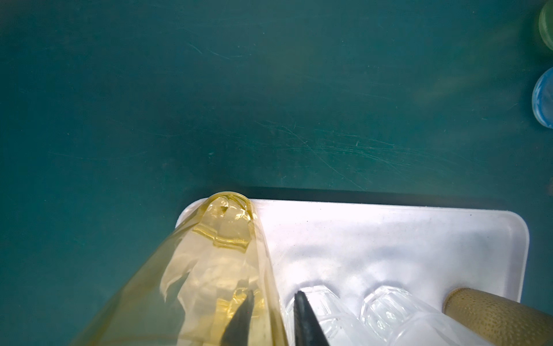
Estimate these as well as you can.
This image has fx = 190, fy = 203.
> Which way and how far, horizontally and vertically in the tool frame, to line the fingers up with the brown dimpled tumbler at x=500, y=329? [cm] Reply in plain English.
To line the gripper up with the brown dimpled tumbler at x=500, y=329 in its own frame, it should move 21 cm to the right and 9 cm down.
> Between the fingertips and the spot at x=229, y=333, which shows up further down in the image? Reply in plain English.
In the image, the spot at x=229, y=333 appears further down.
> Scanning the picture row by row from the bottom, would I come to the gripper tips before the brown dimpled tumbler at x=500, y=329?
No.
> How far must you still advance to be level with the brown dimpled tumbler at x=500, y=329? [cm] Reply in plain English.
In the gripper's forward direction, the gap from the tips to the brown dimpled tumbler at x=500, y=329 measures 4 cm.
